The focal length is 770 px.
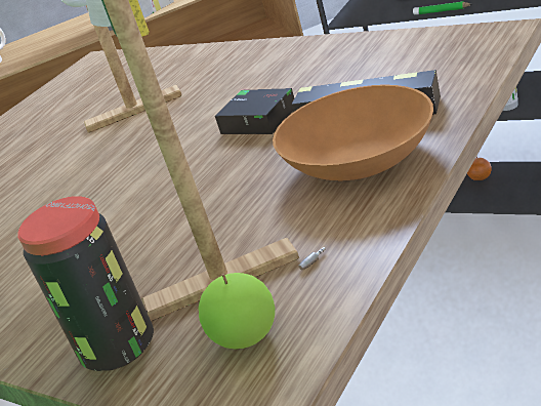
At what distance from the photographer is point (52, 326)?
78.2 cm

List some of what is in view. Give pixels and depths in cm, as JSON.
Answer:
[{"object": "bowl", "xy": [355, 131], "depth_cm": 94.6}, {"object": "jar", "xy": [86, 283], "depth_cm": 64.4}, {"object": "box", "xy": [255, 112], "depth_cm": 102.1}]

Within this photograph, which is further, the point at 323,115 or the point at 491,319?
the point at 491,319

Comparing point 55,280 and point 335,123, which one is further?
point 335,123

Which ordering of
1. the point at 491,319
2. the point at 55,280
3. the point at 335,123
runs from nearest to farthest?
the point at 55,280
the point at 335,123
the point at 491,319

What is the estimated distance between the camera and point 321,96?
0.987 meters

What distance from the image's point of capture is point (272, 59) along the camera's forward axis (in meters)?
1.248

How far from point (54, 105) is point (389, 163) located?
2.449 ft

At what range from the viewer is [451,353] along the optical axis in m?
1.693

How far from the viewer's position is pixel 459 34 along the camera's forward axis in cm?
113.0

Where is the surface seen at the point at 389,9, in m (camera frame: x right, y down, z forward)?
(0.294, -0.478, 1.936)

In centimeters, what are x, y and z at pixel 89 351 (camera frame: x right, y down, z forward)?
(-16.2, 13.3, 68.1)

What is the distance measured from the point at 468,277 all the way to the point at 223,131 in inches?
40.44

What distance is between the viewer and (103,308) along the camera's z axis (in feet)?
2.167

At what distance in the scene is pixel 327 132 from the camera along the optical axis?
3.111 feet

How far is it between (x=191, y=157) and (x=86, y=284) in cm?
40.8

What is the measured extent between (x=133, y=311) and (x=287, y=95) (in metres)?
0.458

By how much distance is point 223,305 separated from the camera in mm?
645
